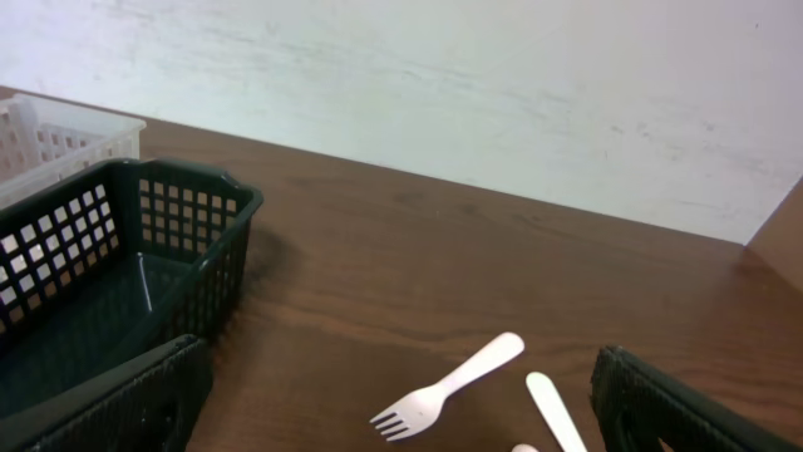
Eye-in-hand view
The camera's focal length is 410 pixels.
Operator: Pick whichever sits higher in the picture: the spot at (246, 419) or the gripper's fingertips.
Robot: the gripper's fingertips
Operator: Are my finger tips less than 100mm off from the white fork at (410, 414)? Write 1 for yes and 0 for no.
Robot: 0
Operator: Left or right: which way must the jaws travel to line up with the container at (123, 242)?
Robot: left
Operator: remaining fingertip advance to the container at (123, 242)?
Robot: 22.6cm
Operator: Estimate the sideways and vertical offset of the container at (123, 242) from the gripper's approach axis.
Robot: left 23.0cm, down 8.3cm
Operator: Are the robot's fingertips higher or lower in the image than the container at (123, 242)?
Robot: lower
